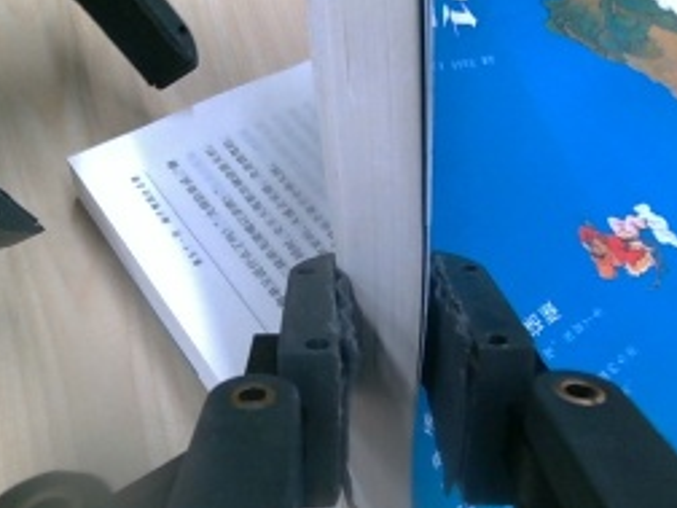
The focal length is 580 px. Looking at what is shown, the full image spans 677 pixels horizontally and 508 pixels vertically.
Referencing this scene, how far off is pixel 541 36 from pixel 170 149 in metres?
0.179

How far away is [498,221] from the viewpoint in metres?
0.211

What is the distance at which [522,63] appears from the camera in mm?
255

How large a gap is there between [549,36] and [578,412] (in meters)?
0.241

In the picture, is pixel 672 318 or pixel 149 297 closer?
pixel 149 297

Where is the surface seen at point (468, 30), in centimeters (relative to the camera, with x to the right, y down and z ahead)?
(5.7, -9.8, 25.9)

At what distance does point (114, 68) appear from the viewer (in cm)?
22.7

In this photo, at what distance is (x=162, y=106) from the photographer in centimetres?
22.1

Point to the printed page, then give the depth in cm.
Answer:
(235, 200), 17.5 cm

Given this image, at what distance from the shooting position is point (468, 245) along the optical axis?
20.4cm

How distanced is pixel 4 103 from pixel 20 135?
0.67 inches

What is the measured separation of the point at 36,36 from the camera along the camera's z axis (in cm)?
23.0

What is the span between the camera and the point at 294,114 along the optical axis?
0.195 meters

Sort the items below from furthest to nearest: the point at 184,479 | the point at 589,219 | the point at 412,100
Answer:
1. the point at 589,219
2. the point at 412,100
3. the point at 184,479

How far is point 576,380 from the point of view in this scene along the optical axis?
73mm

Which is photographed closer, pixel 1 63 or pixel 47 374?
pixel 47 374

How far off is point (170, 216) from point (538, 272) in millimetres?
124

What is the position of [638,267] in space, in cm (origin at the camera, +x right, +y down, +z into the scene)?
(10.8, 0.5, 21.1)
